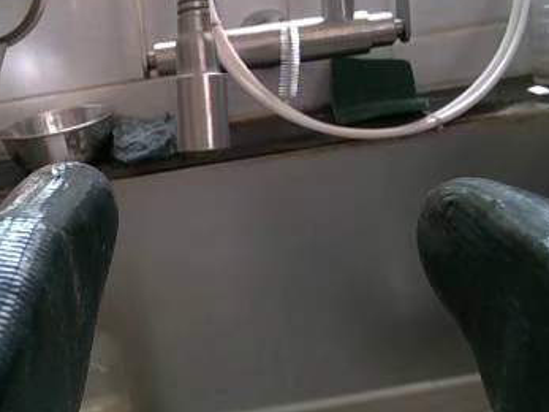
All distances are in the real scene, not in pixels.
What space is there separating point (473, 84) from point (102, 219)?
16.15 inches

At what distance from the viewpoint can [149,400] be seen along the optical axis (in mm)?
506

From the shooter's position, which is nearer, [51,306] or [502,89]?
[51,306]

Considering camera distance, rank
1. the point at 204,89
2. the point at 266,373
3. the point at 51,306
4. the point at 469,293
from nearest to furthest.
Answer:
the point at 51,306 < the point at 469,293 < the point at 204,89 < the point at 266,373

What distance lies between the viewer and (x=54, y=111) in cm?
46.8

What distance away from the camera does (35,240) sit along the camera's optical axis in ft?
0.23

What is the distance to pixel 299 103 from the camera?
0.48m

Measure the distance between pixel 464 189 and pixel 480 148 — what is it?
0.39 meters

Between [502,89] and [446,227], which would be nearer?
[446,227]

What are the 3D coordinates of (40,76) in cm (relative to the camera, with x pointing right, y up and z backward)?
(-17.8, 9.8, -46.6)

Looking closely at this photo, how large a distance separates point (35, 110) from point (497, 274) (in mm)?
445

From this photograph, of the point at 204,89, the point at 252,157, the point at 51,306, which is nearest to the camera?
the point at 51,306

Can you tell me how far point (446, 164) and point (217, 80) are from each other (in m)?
0.26

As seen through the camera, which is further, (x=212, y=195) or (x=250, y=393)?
(x=250, y=393)

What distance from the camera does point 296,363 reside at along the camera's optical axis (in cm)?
51.4

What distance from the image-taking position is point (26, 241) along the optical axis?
69 mm

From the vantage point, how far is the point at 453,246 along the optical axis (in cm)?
9.6

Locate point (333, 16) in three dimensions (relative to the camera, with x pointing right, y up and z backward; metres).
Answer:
(0.040, 0.131, -0.435)

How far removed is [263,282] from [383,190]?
113 mm

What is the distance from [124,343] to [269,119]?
0.665ft

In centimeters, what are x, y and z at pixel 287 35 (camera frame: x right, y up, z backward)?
(0.8, 11.1, -40.6)

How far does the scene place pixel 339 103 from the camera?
47.4cm

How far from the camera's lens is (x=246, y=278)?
48.1cm
